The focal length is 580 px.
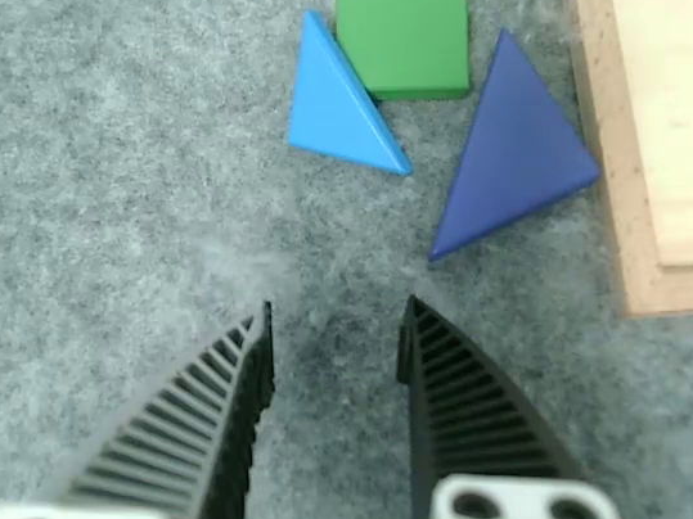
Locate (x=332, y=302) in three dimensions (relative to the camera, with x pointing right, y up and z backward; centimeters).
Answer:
(-0.4, -1.1, -15.0)

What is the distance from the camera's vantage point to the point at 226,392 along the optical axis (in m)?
0.102

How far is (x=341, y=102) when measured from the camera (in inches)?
5.89

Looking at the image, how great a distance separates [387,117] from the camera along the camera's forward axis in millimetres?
161

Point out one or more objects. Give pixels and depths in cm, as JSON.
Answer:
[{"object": "dark blue triangle", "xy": [514, 153], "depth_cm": 15.0}]

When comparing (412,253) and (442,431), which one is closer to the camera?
(442,431)

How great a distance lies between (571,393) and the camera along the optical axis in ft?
0.475

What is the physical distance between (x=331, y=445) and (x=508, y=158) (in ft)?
0.278

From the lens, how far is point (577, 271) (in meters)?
0.150

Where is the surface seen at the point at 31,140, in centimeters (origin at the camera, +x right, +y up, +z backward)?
(-9.1, 3.4, -16.7)

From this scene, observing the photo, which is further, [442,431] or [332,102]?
[332,102]

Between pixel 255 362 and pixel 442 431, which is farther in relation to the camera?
pixel 255 362

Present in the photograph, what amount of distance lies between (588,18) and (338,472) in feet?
0.443

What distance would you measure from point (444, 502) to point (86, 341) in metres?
0.115

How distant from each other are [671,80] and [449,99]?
5.7 centimetres

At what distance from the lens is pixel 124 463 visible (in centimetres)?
8.9

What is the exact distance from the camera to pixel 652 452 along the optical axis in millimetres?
142

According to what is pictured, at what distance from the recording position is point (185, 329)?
0.152 metres
